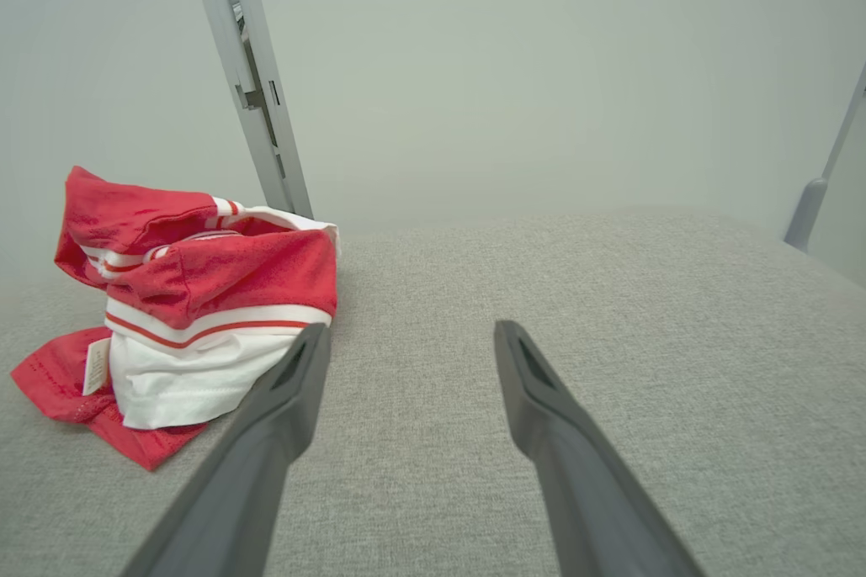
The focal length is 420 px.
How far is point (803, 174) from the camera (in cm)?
71.6
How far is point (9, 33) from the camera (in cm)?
58.7
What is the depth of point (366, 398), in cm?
23.7
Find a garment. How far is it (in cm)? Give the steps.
Pixel: (212, 269)
Edge pixels: (155, 428), (206, 194)
Span in pixels = √((206 − 155)² + (428 − 194)²) = 239 px
True span ≈ 13.2 cm
Distance = focal length × true span / span in pixels = 420 × 13.2 / 239 = 23.2 cm
